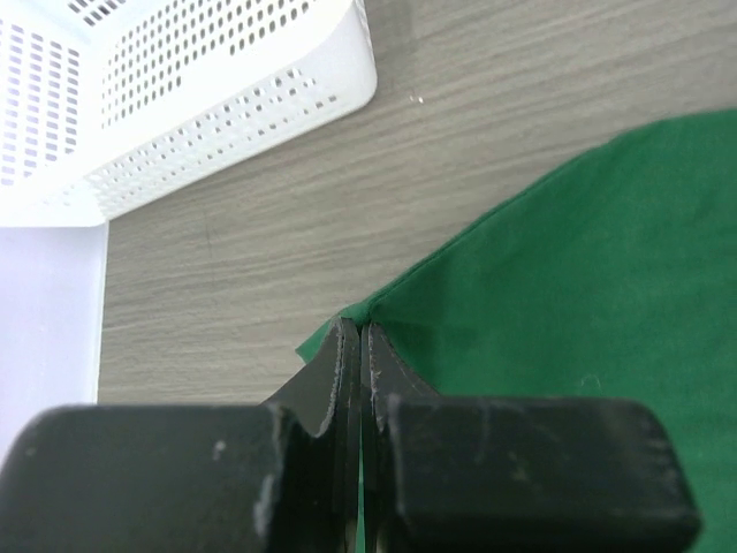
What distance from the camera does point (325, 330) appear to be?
0.269 meters

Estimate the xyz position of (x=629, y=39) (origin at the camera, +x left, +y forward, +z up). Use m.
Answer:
(-0.129, 0.221, 0.118)

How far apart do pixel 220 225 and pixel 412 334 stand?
17.4cm

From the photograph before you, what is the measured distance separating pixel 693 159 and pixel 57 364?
0.462 meters

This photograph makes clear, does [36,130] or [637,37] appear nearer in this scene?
[637,37]

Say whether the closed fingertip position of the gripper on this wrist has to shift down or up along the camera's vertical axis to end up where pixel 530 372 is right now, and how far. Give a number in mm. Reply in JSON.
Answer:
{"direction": "down", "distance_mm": 26}

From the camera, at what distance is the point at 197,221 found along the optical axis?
1.095 ft

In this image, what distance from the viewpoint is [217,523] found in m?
0.029

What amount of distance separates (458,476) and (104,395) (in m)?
0.389

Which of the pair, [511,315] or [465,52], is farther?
[465,52]

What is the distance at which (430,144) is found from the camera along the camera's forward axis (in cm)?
26.0

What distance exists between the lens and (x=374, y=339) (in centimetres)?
12.7

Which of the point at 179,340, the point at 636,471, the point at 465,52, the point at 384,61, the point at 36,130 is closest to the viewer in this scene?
the point at 636,471

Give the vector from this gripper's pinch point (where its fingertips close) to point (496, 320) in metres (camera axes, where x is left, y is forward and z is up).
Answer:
(-0.066, 0.072, -0.002)

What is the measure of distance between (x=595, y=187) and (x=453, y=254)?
0.072m

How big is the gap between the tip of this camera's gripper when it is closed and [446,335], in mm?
89

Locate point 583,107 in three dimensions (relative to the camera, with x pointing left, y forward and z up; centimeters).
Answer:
(-10.8, 22.6, 8.6)

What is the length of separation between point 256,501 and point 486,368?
0.205 m

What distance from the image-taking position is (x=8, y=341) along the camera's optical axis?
358 millimetres

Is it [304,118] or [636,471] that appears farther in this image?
[304,118]

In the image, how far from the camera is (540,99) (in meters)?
0.236

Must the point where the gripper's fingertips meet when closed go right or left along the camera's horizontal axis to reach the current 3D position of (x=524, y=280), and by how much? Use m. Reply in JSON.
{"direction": "right", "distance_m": 0.077}

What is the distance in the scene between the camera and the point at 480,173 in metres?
0.244

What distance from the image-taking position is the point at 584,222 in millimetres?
208

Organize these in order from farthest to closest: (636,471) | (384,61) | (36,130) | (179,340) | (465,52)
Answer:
1. (36,130)
2. (179,340)
3. (384,61)
4. (465,52)
5. (636,471)

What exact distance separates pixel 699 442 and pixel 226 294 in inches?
10.67

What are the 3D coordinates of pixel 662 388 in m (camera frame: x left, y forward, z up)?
(-0.125, 0.191, -0.047)
